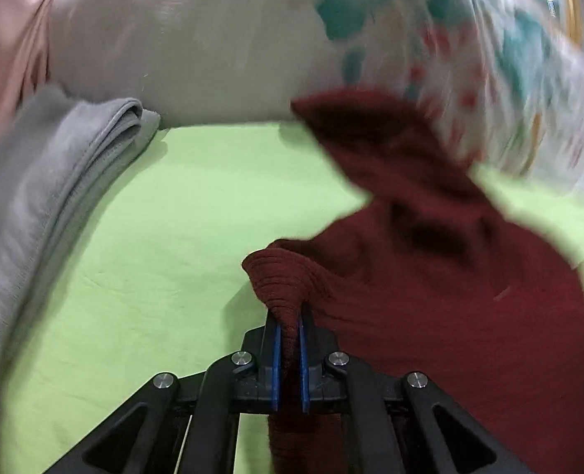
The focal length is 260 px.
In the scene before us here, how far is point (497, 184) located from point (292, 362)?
0.387 m

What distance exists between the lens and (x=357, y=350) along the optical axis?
12.6 cm

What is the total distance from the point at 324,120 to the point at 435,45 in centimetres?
17.6

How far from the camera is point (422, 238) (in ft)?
0.568

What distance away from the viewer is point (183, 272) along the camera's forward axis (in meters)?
0.156

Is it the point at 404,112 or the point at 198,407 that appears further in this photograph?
the point at 404,112

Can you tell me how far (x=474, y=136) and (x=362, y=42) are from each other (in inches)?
8.27

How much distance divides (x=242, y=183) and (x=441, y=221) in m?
0.160

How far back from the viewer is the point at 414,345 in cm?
12.8

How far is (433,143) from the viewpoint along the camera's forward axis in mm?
238

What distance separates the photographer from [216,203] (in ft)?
0.630

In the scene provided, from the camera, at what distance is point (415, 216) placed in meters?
0.176

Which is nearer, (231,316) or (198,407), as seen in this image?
(198,407)

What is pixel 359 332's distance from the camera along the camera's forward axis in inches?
5.17

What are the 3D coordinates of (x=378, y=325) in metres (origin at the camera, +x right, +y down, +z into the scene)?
(0.049, 0.050, 0.134)

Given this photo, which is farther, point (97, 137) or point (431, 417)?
point (97, 137)

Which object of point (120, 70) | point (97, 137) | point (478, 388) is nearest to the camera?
point (478, 388)

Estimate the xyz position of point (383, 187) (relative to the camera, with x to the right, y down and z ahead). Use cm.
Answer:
(7.8, -4.2, 20.6)

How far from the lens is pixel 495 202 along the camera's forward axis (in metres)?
0.258

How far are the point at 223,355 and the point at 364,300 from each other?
0.087 metres

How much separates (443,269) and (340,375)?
136 millimetres

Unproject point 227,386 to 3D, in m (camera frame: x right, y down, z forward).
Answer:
(-0.018, 0.042, 0.062)

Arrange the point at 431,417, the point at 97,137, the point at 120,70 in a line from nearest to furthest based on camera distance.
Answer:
the point at 431,417
the point at 97,137
the point at 120,70
